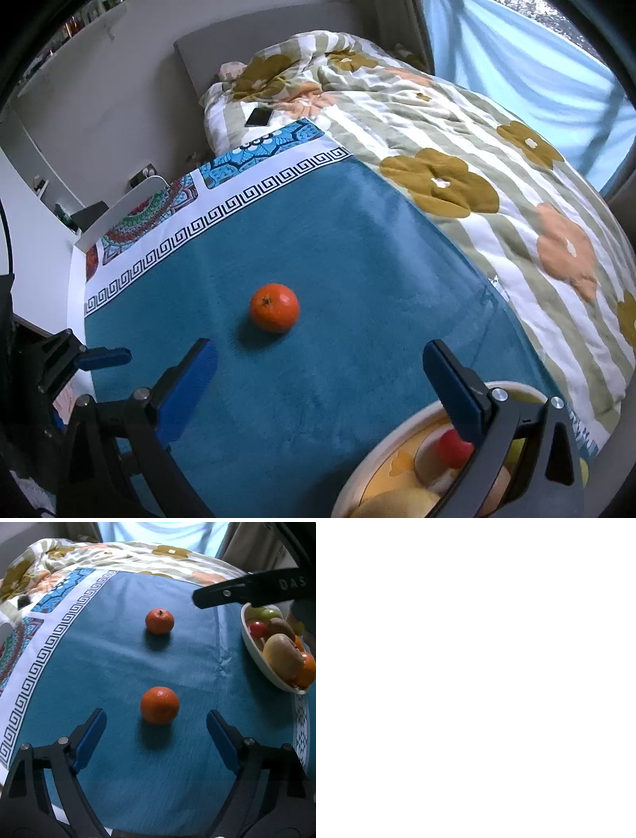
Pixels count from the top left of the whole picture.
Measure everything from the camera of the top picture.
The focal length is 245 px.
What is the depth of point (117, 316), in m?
0.216
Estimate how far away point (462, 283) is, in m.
0.192
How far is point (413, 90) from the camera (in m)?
0.687
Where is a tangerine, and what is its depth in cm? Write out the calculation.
Position in the image: (273, 308)
Opposite edges: (254, 293), (294, 323)
Span in pixels = √((294 − 254)² + (323 − 293)²) = 50 px
True span ≈ 3.7 cm
Distance from the camera = focal length × true span ÷ span in pixels = 245 × 3.7 ÷ 50 = 18.1 cm
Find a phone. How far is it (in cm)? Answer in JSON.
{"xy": [259, 117], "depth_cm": 71.5}
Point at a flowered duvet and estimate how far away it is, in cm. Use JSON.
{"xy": [457, 168], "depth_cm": 50.1}
